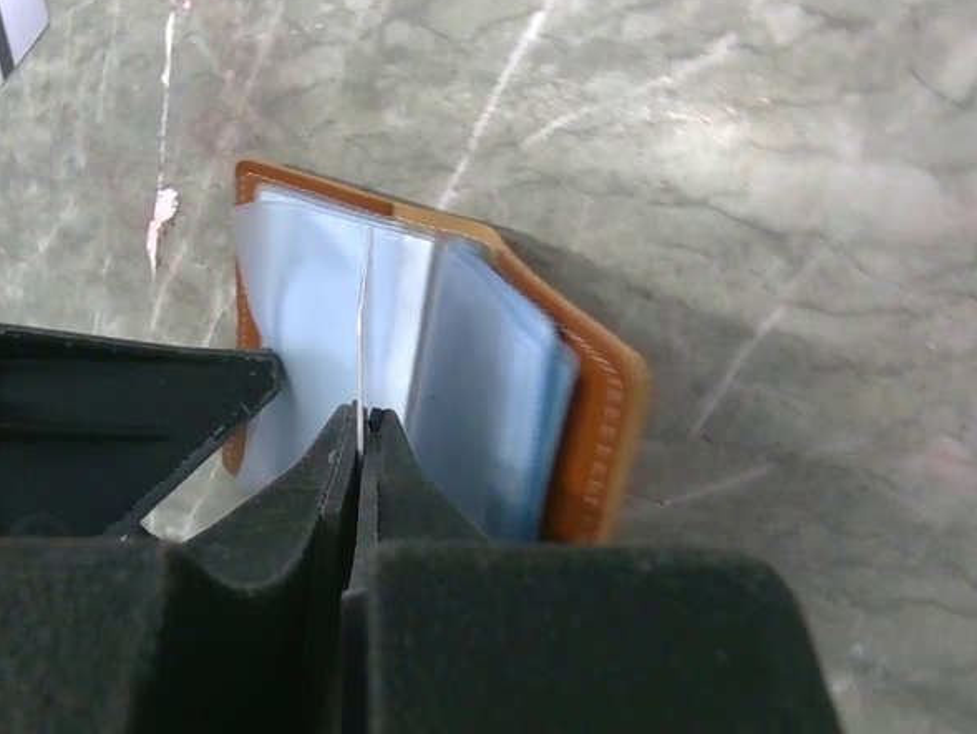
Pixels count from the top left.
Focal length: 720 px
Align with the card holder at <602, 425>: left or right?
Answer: right
